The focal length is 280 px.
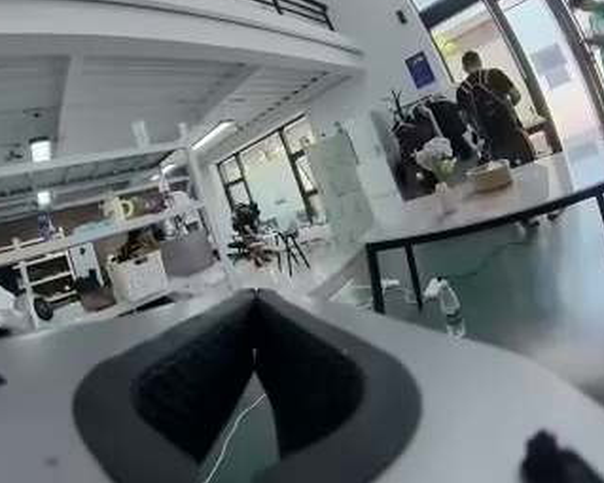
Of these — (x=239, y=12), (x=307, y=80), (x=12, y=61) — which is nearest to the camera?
(x=12, y=61)

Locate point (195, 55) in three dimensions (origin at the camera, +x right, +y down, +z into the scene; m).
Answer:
(-0.886, -1.539, 1.946)

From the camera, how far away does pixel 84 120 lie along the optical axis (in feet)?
8.680

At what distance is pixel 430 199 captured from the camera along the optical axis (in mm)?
1530

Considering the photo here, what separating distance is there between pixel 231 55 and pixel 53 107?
1.966 meters

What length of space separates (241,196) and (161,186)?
15.346ft

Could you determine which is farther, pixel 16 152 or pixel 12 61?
pixel 16 152

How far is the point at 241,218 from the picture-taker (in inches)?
218.72

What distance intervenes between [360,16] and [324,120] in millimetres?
1840

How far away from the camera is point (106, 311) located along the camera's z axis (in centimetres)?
133.7

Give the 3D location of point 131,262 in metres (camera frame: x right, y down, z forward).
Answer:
(-0.864, 0.149, 1.355)

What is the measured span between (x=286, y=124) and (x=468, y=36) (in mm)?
3466

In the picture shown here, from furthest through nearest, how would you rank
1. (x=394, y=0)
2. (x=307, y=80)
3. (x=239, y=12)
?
(x=307, y=80) → (x=394, y=0) → (x=239, y=12)

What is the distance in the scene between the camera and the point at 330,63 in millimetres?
3138

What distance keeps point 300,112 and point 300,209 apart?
1.920m

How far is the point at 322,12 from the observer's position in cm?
366.4

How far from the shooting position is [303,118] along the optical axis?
5.069 m

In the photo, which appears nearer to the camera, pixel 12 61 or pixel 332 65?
pixel 12 61

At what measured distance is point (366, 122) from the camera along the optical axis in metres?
3.777

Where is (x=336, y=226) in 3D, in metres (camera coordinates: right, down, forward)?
(0.555, -0.236, 4.749)

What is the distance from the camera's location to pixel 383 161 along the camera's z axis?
12.573 feet

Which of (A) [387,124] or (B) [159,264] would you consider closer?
(B) [159,264]

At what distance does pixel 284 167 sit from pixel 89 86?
13.022 feet
